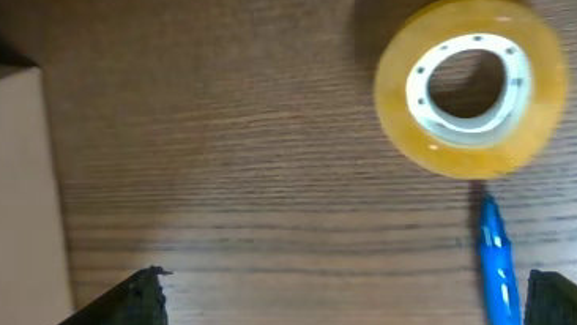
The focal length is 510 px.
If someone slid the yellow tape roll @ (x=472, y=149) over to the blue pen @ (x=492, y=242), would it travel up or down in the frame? down
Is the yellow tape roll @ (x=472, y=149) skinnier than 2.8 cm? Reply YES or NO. NO
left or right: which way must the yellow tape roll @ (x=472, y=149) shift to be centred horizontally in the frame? left
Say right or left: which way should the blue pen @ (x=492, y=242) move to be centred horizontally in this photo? left
